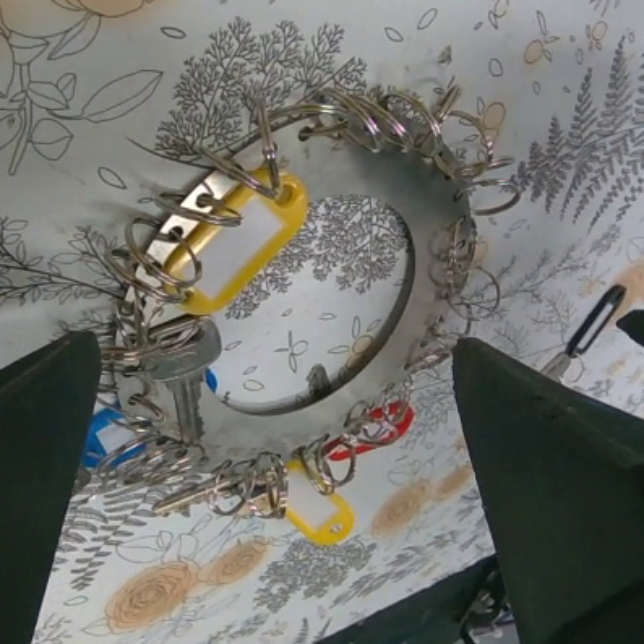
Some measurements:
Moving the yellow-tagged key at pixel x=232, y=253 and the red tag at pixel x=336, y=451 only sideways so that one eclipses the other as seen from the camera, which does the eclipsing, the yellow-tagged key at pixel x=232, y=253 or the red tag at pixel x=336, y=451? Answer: the yellow-tagged key
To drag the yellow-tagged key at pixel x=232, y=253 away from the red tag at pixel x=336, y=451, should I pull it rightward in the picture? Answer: no
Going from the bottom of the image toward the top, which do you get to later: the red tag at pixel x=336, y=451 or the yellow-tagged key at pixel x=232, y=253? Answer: the yellow-tagged key
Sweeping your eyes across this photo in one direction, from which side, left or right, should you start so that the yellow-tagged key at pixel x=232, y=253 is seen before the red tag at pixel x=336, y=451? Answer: left
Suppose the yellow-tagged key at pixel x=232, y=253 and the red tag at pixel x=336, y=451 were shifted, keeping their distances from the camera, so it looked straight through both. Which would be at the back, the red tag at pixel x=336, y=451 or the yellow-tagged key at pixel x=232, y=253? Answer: the red tag
